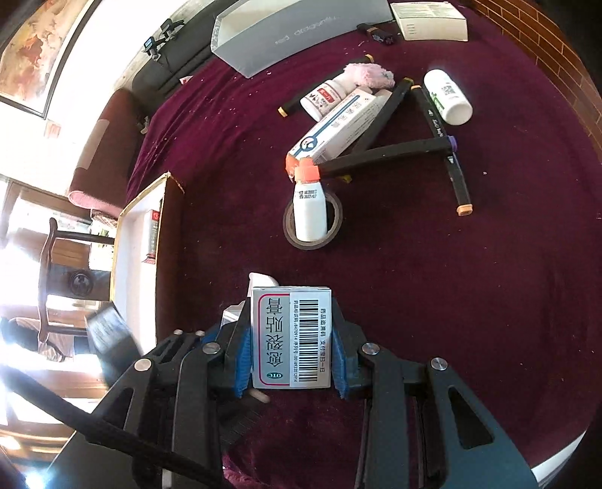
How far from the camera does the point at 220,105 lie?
0.36m

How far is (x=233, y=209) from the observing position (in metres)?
0.28

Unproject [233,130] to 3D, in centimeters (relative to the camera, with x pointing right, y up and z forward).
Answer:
(-9.1, 18.1, 31.7)

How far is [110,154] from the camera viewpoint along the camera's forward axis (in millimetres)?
1007

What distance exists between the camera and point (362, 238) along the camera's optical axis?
0.19m

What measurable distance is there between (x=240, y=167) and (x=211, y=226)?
87 mm

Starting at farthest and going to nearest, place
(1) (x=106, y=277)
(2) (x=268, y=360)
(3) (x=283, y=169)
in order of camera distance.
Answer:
(1) (x=106, y=277), (3) (x=283, y=169), (2) (x=268, y=360)

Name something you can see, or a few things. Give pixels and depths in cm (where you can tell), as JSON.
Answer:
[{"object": "grey-white barcode box", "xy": [291, 331], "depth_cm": 9.3}, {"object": "white bottle", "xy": [447, 98], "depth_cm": 14.0}, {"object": "grey box", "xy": [301, 34]}, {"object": "long box", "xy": [338, 127], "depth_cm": 20.1}, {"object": "orange-capped bottle", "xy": [309, 210], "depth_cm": 18.5}, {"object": "tape roll", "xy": [289, 233], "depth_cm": 20.7}]

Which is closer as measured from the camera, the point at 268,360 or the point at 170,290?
the point at 268,360

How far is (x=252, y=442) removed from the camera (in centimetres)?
20.1

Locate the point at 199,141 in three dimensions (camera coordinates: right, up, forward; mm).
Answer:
(-166, 193, 362)

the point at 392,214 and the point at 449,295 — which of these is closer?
the point at 449,295

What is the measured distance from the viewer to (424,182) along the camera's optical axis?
0.561 ft

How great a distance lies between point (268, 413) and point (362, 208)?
0.23m

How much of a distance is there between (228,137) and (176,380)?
341 mm

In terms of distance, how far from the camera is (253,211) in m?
0.26

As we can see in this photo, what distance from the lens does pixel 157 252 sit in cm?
27.7

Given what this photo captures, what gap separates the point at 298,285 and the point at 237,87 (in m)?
0.37
